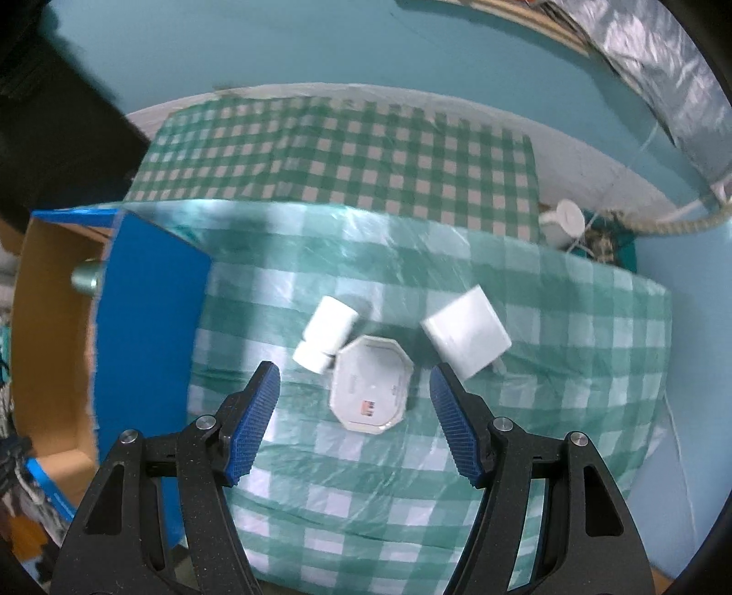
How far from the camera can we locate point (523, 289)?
0.671ft

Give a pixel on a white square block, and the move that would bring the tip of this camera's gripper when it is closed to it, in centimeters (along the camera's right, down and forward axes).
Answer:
(465, 338), offset (7.4, -0.9, 4.9)

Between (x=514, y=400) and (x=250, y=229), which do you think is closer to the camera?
(x=514, y=400)

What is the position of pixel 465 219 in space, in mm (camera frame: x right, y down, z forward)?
(244, -169, 570)

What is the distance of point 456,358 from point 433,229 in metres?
0.10

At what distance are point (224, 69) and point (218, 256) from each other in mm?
711

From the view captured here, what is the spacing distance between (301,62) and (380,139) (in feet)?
0.97

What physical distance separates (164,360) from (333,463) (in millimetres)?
155

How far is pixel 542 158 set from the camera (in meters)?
0.63

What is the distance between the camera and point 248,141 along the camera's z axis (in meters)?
0.64

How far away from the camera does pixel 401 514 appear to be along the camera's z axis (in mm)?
185

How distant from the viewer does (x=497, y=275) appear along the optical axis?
8.19 inches

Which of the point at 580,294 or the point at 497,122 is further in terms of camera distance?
the point at 497,122

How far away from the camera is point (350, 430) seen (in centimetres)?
20.1

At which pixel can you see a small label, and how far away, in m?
[368,408], 0.182 m

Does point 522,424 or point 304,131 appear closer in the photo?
point 522,424

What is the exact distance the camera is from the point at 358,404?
0.600ft

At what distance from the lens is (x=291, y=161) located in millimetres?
591

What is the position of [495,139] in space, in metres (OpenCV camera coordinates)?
(0.357, -0.398, 0.573)
